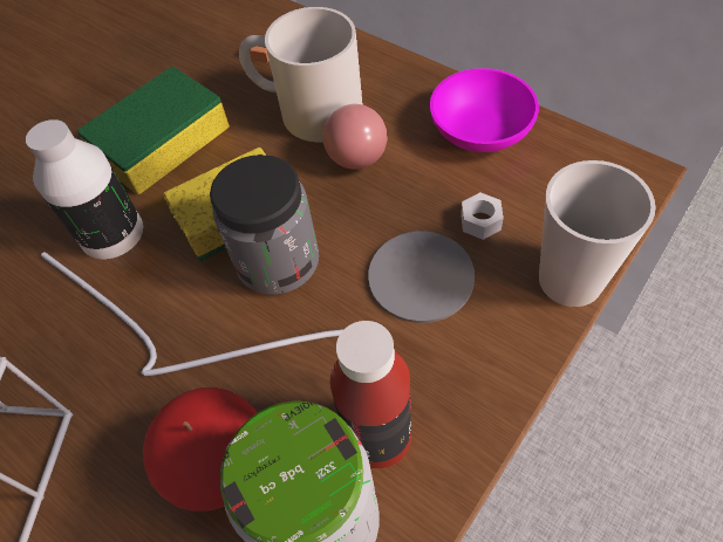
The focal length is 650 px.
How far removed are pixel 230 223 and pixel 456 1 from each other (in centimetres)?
76.8

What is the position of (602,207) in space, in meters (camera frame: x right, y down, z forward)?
(0.177, -0.046, 0.476)

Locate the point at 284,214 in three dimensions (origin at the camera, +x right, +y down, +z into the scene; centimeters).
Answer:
(-5.3, -3.9, 45.3)

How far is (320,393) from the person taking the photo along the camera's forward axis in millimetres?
479

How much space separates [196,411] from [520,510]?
3.360 feet

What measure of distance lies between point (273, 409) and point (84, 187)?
25.4cm

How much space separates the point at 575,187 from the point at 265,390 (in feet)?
0.883

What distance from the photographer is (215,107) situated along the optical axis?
605 mm

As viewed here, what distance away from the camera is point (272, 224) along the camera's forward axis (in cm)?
45.3

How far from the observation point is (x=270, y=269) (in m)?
0.491

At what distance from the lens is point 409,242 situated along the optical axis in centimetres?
54.1

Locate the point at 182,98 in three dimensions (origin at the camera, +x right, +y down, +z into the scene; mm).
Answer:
(-165, -158, 605)

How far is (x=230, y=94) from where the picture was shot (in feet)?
2.166

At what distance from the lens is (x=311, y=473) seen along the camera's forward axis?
32.6 centimetres

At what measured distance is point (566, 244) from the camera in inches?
17.00

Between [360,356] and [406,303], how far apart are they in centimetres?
17.6

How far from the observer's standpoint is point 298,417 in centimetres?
34.3
